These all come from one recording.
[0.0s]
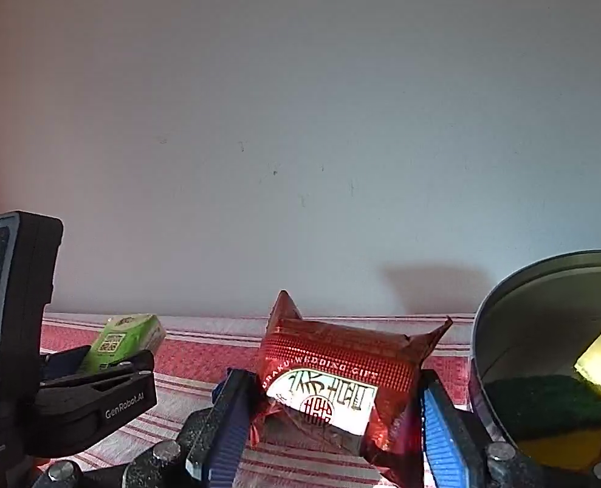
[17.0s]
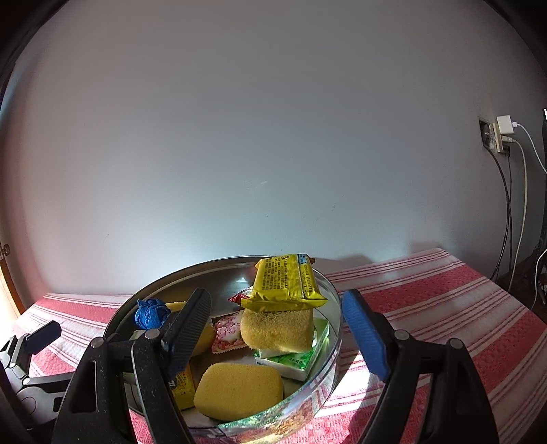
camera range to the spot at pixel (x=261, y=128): 11.4 inches
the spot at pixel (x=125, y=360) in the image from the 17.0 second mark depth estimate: 2.4 inches
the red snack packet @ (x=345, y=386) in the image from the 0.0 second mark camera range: 4.0 inches
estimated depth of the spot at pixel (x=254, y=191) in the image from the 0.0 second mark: 11.6 inches
